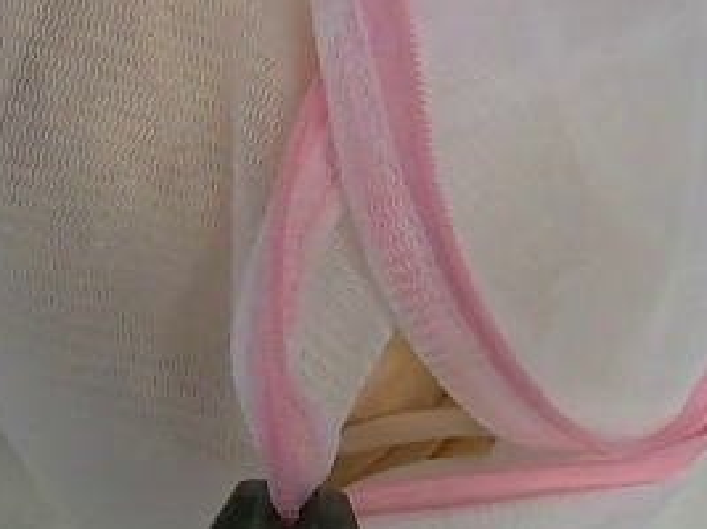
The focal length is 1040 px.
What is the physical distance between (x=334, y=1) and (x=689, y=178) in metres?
0.074

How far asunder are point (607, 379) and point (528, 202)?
34mm

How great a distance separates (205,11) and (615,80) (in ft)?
0.223

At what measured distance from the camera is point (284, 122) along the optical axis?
0.491 feet

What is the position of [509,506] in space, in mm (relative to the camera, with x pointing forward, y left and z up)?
(164, -25, -39)

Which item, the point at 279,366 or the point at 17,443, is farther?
the point at 17,443

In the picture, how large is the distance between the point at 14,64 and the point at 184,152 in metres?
0.028

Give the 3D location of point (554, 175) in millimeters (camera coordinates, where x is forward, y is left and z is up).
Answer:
(166, -31, 14)

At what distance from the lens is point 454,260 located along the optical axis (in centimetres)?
15.0

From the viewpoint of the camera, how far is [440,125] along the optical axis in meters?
0.154

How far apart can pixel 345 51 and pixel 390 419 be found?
0.054 meters

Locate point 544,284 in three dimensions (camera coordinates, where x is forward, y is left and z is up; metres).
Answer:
(0.164, -0.030, -0.003)

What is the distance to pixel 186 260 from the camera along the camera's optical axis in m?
0.151

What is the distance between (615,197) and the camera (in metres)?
0.174

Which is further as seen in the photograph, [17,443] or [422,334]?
[17,443]

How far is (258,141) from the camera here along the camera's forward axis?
14.9 centimetres

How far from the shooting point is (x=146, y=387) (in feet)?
0.516

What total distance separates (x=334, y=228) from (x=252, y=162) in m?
0.015

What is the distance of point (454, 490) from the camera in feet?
0.521

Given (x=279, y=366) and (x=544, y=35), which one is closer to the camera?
(x=279, y=366)

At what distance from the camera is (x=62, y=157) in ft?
0.500
